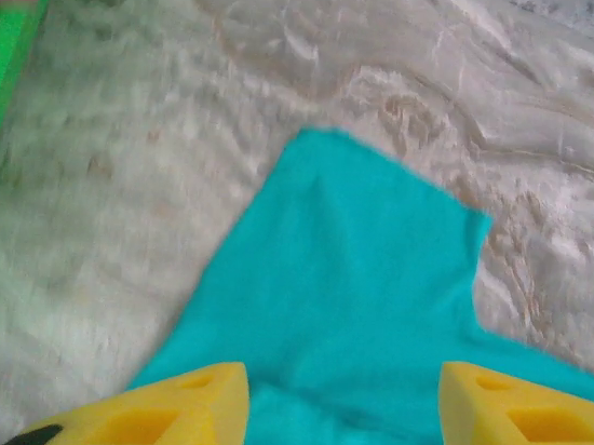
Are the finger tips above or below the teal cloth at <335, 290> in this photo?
In the photo, the finger tips are below the teal cloth at <335, 290>.
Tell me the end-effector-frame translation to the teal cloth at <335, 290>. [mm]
Move 4 mm to the left, 83 mm down and 160 mm forward.
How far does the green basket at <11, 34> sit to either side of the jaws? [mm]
My estimate is 120 mm to the left.
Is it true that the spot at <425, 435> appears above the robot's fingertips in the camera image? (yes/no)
No.
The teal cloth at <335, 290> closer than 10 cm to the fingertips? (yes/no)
no
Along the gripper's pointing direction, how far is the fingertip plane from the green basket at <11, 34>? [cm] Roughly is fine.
About 10 cm.
